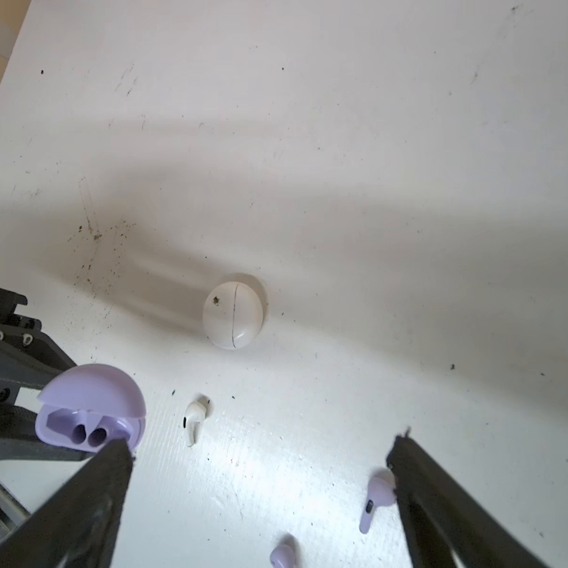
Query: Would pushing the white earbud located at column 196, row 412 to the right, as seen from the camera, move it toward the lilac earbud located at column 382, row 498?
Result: Yes.
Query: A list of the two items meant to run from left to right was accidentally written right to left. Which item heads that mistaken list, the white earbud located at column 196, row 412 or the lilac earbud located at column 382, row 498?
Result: The lilac earbud.
